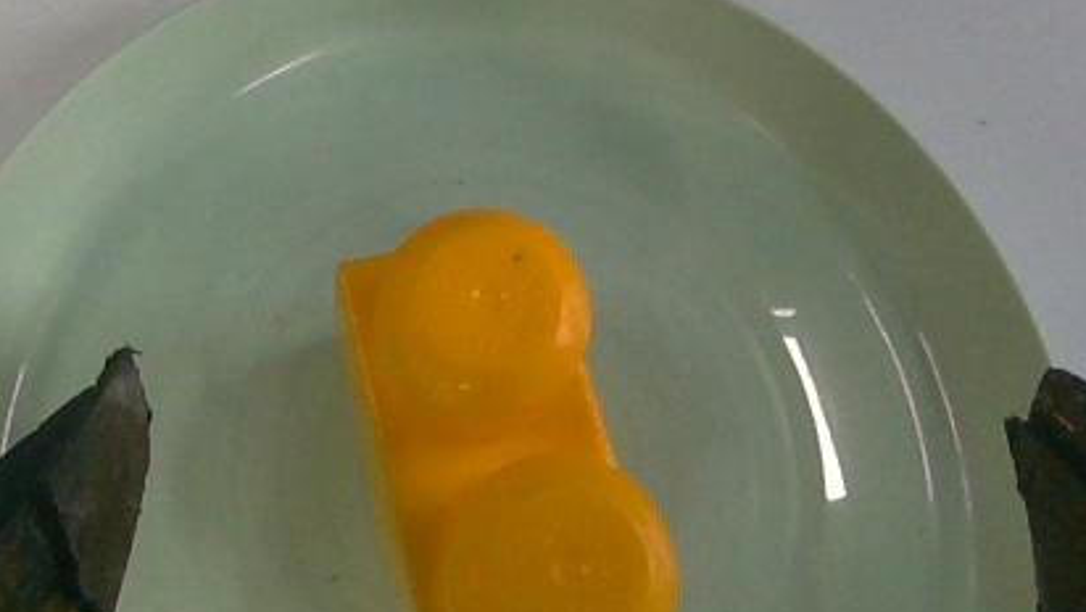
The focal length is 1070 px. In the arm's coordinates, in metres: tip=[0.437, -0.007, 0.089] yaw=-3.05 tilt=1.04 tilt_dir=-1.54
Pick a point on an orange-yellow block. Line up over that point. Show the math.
Orange-yellow block: pixel (510, 468)
Where the gripper would land: (543, 485)
Gap right in the picture: about -0.004 m
Gap up in the picture: about 0.003 m
Picture right, in the arm's axes = (cos(yaw), sin(yaw)) = (cos(-3.05), sin(-3.05)) = (-0.996, -0.091)
Picture up, in the arm's axes = (-sin(yaw), cos(yaw)) = (0.091, -0.996)
Move = gap right * picture right + gap up * picture up = -0.004 * (-0.996, -0.091) + 0.003 * (0.091, -0.996) = (0.004, -0.003) m
Goal = tip + move = (0.437, -0.007) + (0.004, -0.003) = (0.441, -0.010) m
Length of the move = sqrt(0.004^2 + (-0.003)^2) = 0.005 m
Already lined up (within 0.02 m)? 0.005 < 0.02, so yes
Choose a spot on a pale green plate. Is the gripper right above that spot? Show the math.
Pale green plate: pixel (193, 217)
Where the gripper would land: (543, 485)
Gap right in the picture: about -0.052 m
Gap up in the picture: about 0.057 m
Picture right, in the arm's axes = (cos(yaw), sin(yaw)) = (cos(-3.05), sin(-3.05)) = (-0.996, -0.091)
Picture up, in the arm's axes = (-sin(yaw), cos(yaw)) = (0.091, -0.996)
Move = gap right * picture right + gap up * picture up = -0.052 * (-0.996, -0.091) + 0.057 * (0.091, -0.996) = (0.057, -0.052) m
Goal = tip + move = (0.437, -0.007) + (0.057, -0.052) = (0.494, -0.059) m
Length of the move = sqrt(0.057^2 + (-0.052)^2) = 0.077 m
Lined up (within 0.02 m)? 0.077 >= 0.02, so no
